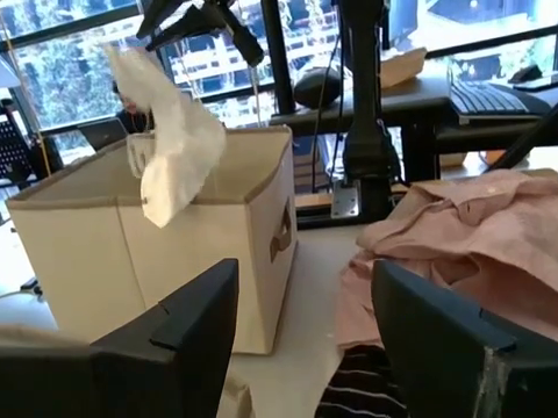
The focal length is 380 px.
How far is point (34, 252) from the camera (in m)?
0.439
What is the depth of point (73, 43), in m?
3.401
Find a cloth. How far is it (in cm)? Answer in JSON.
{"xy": [514, 239], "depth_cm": 39.8}
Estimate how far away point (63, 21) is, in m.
3.352
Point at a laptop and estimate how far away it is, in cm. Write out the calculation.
Pixel: (102, 132)
Endpoints: (87, 139), (121, 123)
Apparent size = √((121 - 87)² + (139 - 123)²) = 38 px
Physical size ≈ 25.3 cm
Depth = focal length × physical size / apparent size = 380 × 25.3 / 38 = 253.0 cm
